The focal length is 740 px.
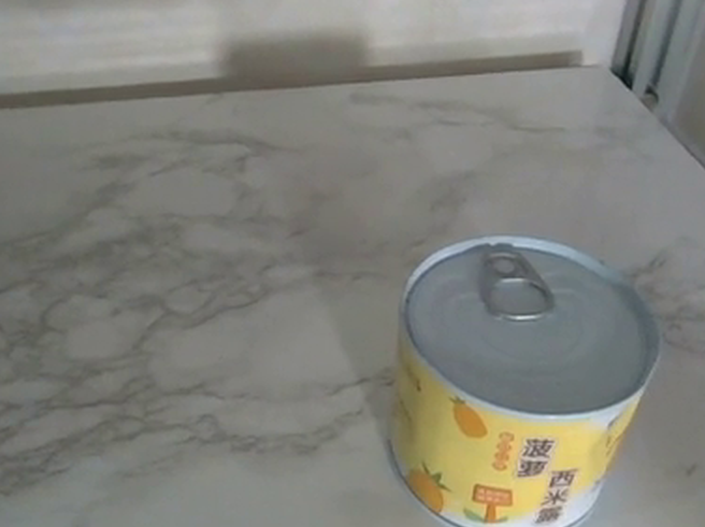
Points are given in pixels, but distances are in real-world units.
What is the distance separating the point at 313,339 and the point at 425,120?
183mm

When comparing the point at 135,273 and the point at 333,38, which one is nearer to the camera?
the point at 135,273

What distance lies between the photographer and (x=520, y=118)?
42.9 cm

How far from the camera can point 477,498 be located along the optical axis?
21.8 centimetres

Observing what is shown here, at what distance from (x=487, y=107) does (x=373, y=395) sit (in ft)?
0.751

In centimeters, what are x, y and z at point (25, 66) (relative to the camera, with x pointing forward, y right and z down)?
(44.3, -20.1, -12.1)

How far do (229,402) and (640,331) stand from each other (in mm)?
143

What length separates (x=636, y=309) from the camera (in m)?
0.221

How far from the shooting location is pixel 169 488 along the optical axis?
0.241m

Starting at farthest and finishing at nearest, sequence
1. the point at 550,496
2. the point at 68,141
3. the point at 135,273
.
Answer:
the point at 68,141, the point at 135,273, the point at 550,496

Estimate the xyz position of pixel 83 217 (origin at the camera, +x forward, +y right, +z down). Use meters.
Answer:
(0.351, -0.130, -0.022)

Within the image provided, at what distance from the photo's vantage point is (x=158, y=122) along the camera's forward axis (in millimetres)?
419

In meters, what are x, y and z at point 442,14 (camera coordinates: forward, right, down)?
(0.474, 0.058, -0.162)

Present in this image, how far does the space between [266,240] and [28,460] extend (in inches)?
5.48

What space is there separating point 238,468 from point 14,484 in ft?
0.242

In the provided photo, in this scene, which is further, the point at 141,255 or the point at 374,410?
the point at 141,255

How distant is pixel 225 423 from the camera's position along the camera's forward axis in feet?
0.856

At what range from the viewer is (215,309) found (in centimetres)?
30.4

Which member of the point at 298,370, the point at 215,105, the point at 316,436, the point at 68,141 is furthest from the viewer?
the point at 215,105

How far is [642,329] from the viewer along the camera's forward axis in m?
0.215

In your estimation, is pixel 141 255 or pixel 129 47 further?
pixel 129 47

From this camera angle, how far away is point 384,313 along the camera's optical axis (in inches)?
12.02

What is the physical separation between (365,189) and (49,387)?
0.177 meters
